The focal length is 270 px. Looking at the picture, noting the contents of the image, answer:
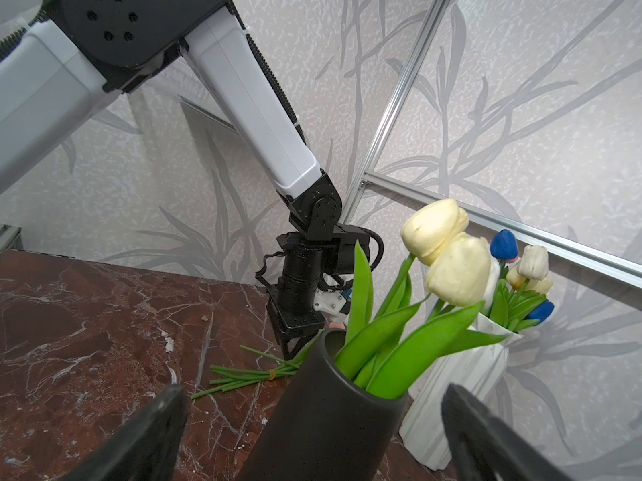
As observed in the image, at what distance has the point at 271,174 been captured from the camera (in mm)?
316

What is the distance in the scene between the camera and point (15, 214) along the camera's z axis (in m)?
0.488

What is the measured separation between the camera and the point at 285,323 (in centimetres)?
39.3

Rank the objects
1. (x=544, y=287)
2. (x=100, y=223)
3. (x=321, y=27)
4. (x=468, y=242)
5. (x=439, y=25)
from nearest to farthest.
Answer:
(x=468, y=242)
(x=544, y=287)
(x=100, y=223)
(x=321, y=27)
(x=439, y=25)

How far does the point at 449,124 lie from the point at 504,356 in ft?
1.772

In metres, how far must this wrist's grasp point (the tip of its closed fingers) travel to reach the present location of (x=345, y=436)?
0.097

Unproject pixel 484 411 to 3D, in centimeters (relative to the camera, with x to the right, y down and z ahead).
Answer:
(4.6, 4.6, 7.9)

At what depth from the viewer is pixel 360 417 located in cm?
16.5

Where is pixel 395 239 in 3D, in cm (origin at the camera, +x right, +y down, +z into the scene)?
(20.4, -0.1, 76.0)

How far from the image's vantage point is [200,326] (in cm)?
48.6

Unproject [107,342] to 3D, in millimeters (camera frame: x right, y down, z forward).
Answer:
(-301, 134, 369)

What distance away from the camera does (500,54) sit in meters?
0.650

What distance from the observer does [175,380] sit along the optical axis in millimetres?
366

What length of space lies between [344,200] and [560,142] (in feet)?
1.727

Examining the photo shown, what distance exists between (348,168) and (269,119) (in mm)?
589

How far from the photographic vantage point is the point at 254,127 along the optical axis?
285mm

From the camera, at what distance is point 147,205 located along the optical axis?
1.964 feet

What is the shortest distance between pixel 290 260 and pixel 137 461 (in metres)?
0.315

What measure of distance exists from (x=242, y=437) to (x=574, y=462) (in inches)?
20.20

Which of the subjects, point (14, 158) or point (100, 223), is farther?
point (100, 223)

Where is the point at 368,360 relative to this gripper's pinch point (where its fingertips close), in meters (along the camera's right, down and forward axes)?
(0.036, 0.023, 0.086)

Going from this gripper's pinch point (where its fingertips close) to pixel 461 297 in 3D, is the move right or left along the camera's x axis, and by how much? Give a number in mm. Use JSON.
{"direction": "right", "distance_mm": 82}

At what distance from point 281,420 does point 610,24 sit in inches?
31.53

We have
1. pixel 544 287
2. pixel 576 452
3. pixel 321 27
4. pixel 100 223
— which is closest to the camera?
pixel 544 287

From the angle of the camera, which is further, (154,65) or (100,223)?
(100,223)

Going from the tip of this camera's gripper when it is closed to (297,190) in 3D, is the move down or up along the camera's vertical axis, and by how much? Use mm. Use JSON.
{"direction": "up", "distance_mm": 107}

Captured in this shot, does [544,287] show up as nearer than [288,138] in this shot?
No
